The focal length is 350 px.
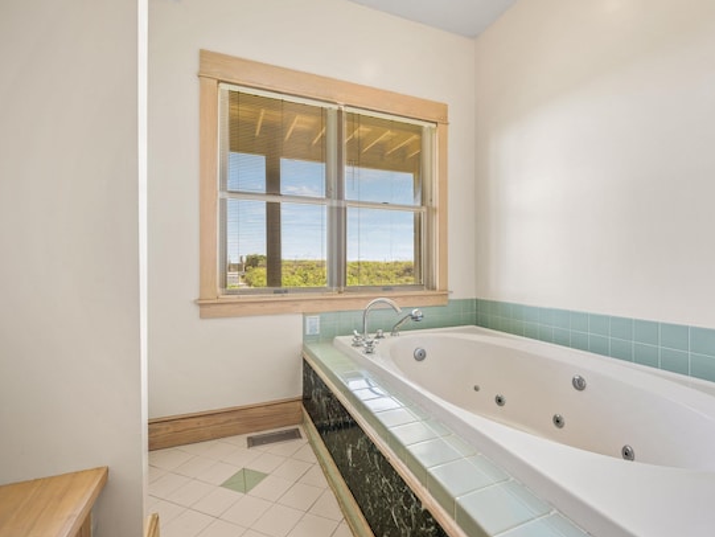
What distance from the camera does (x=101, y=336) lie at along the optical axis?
914 mm

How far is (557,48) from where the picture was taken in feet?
6.62

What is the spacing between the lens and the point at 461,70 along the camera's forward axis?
273 cm

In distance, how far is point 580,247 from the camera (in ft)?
6.11

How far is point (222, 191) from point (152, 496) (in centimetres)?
160

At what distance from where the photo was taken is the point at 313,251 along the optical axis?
7.89 ft

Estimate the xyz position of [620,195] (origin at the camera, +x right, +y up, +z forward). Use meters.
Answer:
(1.31, 0.36, 1.66)

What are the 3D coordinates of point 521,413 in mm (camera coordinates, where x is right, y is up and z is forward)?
(899, -791, 1843)

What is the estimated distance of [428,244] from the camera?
2724 millimetres

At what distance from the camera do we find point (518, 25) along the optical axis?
90.9 inches

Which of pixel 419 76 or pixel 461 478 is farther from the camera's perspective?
pixel 419 76

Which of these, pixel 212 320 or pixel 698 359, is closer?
pixel 698 359

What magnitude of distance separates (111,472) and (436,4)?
3017 mm

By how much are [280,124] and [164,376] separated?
5.50ft

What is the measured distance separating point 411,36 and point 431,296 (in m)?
1.94

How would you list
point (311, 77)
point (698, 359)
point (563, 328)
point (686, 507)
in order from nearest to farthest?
point (686, 507) → point (698, 359) → point (563, 328) → point (311, 77)

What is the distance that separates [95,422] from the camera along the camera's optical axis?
91cm

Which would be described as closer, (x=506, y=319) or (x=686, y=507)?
(x=686, y=507)

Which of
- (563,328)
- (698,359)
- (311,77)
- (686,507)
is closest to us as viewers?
(686,507)

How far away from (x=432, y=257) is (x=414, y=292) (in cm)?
34

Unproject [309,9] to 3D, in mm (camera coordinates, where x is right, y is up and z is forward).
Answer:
(-303, 1696, 2337)

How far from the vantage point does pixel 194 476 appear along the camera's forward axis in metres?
1.73

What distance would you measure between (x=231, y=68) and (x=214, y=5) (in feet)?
1.18
